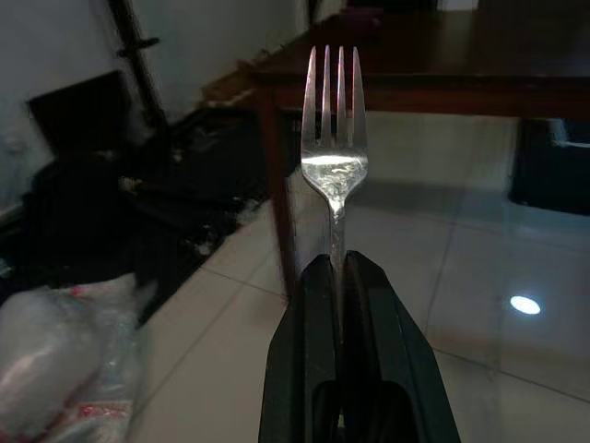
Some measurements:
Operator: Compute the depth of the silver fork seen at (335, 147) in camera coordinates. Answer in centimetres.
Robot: It's about 12.4 cm away.
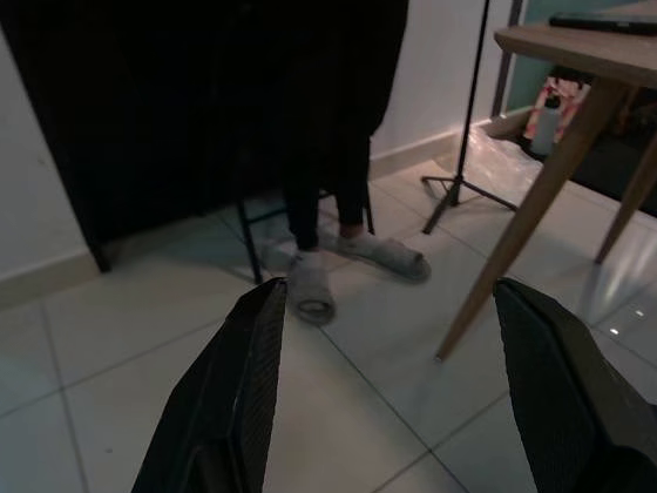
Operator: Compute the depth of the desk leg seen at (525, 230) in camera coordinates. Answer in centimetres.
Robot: It's about 78.8 cm away.
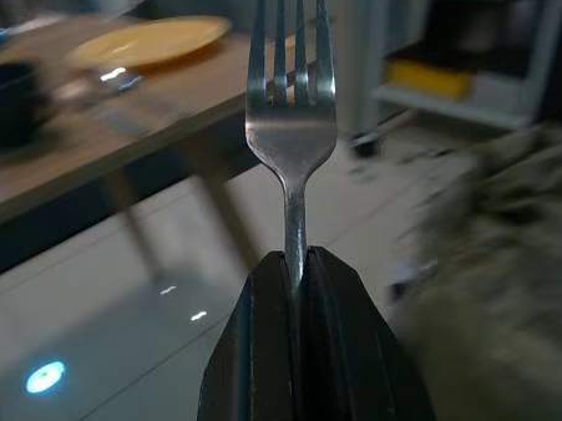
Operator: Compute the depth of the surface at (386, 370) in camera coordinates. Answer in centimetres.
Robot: It's about 7.4 cm away.
